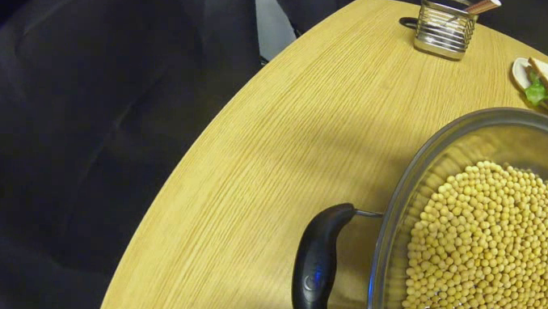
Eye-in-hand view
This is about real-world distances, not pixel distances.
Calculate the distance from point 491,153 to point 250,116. Best guess: 9.3 inches.
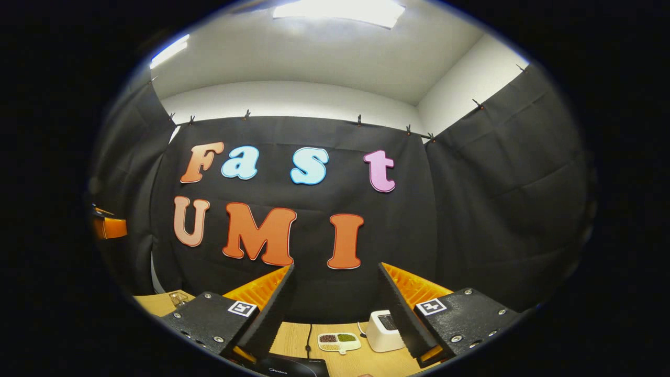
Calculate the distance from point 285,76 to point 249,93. Best guess: 22.7 inches.
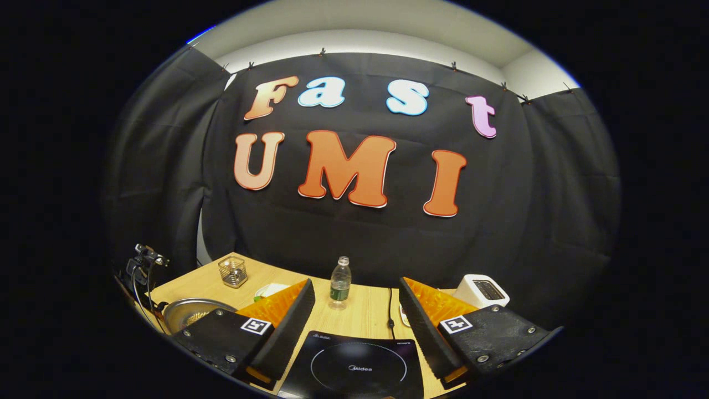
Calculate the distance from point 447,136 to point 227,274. Best guess: 40.4 inches.
